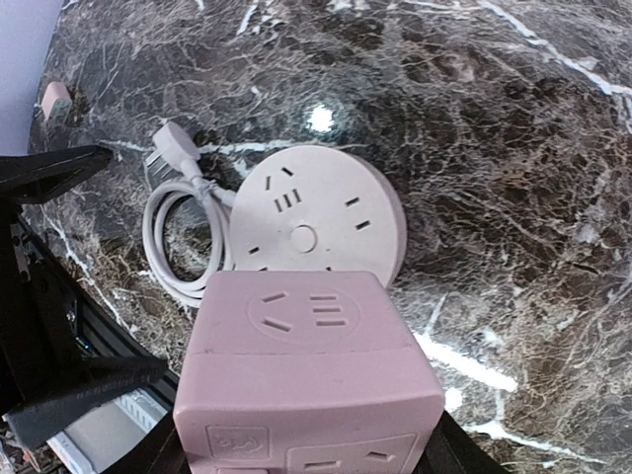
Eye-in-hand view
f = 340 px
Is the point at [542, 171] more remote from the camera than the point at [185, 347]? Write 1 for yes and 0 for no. 0
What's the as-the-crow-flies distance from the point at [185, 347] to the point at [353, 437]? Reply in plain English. The 3D distance between the point at [185, 347] and the point at [353, 437] comes to 0.246 meters.
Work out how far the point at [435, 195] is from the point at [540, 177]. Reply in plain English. The point at [540, 177] lies at a distance from the point at [435, 195] of about 0.061 meters.
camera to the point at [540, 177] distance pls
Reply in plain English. Relative to the camera, the point at [540, 177] sits at a depth of 0.149 meters.
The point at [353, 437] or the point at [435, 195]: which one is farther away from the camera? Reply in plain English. Comparing the point at [353, 437] with the point at [435, 195], the object at greater depth is the point at [435, 195].
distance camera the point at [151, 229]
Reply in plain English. The point at [151, 229] lies at roughly 0.264 meters from the camera.
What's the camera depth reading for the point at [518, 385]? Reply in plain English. Seen from the camera, the point at [518, 385] lies at a depth of 0.163 meters.
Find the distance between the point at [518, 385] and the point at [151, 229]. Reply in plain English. Measured in 3D, the distance from the point at [518, 385] to the point at [151, 229] is 0.293 meters.
